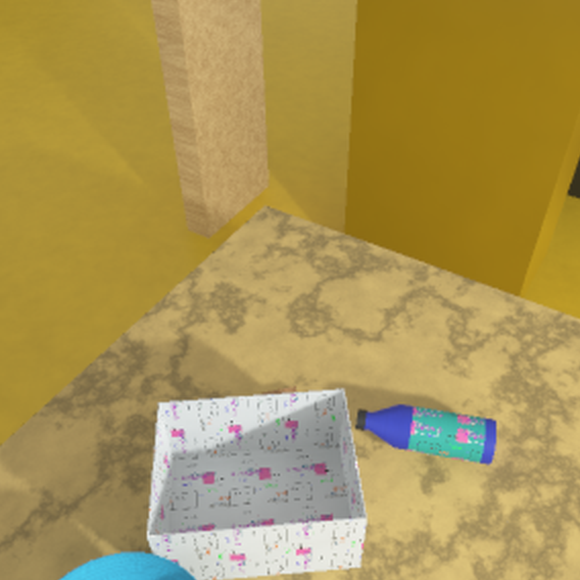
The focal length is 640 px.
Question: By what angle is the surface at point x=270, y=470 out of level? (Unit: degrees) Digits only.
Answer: 0

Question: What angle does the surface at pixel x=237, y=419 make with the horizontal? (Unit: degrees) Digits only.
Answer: 90

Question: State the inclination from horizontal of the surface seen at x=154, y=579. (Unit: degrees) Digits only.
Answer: 66

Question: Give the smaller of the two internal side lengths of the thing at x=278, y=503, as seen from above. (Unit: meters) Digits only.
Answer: 0.180

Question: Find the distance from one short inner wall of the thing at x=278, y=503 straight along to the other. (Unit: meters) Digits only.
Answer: 0.240

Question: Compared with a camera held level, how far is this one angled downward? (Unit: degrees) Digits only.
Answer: 43

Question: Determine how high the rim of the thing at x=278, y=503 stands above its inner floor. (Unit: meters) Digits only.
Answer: 0.125

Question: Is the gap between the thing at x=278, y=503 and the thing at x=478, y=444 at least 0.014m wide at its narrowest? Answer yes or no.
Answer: yes

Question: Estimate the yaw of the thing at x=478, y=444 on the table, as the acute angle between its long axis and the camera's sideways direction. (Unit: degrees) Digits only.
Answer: 13

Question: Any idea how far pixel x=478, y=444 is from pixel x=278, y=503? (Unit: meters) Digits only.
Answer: 0.283

